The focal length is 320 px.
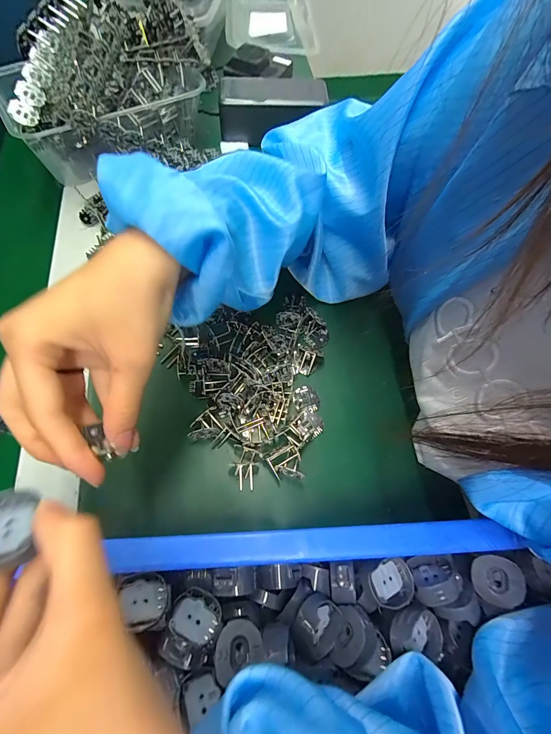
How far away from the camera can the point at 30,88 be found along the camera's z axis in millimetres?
315

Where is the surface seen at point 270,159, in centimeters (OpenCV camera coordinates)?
(-0.5, -13.9, 22.5)

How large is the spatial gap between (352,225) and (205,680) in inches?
12.26

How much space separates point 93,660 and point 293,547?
107mm

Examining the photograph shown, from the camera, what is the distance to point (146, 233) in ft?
0.502

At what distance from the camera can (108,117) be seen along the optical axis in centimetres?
33.6

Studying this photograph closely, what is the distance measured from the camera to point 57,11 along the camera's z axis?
344mm

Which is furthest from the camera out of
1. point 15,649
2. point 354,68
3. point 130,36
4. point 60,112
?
point 354,68

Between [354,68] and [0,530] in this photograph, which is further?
[354,68]

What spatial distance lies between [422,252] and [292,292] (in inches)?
5.00

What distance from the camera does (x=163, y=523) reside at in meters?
0.238

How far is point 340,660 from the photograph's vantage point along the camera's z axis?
0.555 feet

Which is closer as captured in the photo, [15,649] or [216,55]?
[15,649]

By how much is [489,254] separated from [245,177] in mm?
163

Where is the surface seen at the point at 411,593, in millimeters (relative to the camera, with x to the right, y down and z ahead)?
(78, 132, 185)

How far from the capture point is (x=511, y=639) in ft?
0.546

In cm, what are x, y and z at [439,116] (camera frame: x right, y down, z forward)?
(9.2, -14.1, 19.4)

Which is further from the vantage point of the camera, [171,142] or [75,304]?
[171,142]

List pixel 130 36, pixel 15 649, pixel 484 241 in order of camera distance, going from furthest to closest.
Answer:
pixel 130 36 > pixel 484 241 > pixel 15 649

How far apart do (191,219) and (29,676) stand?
0.167 meters

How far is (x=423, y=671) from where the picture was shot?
0.500ft

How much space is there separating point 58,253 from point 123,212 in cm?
24.1

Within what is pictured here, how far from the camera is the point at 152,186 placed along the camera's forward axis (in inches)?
5.92
